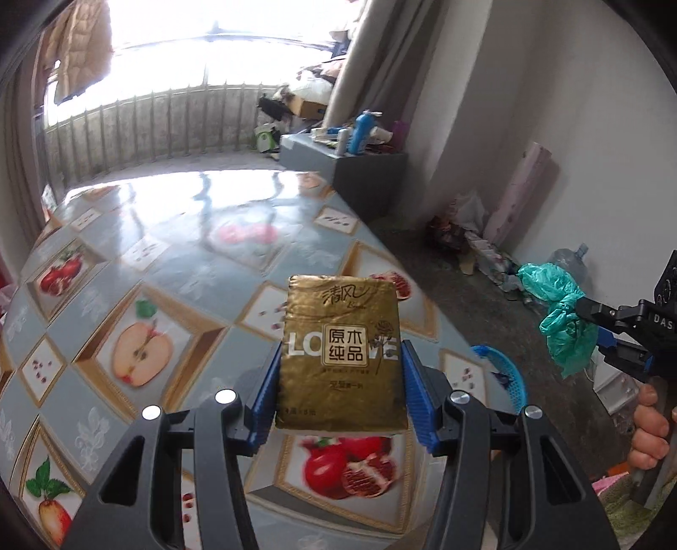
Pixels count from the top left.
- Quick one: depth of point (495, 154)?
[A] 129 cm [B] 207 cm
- A
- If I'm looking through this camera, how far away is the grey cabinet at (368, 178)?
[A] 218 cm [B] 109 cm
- B
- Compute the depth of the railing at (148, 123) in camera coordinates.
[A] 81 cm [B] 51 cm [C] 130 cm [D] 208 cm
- C
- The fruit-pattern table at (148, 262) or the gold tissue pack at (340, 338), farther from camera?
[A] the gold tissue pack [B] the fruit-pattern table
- B
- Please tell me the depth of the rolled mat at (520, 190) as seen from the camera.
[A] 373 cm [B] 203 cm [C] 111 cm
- C
